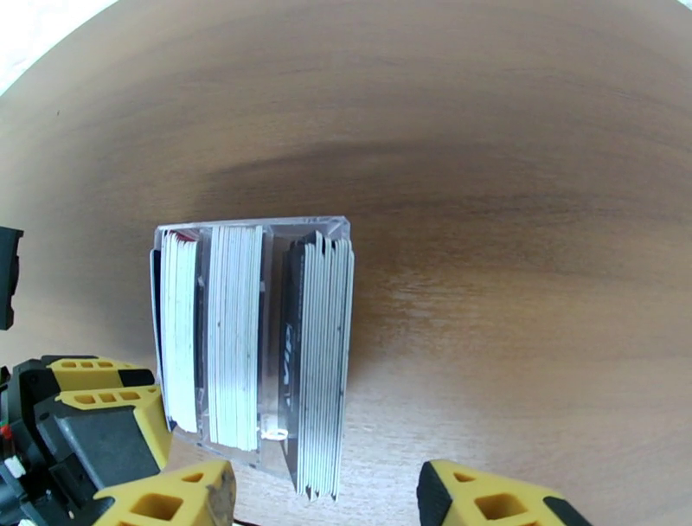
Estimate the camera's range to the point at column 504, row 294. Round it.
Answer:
Estimated at 7 inches.
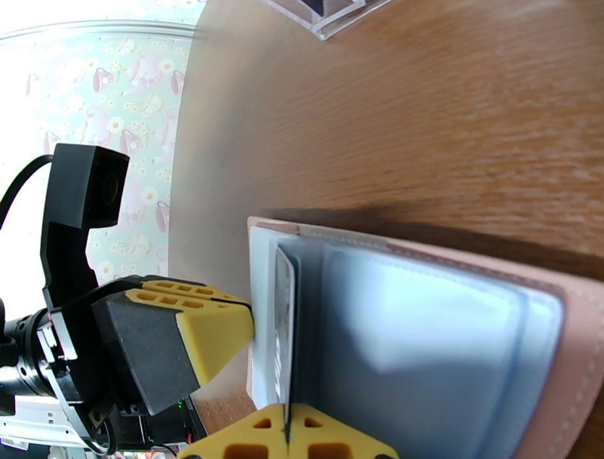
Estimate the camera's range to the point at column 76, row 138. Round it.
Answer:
Estimated at 21 inches.
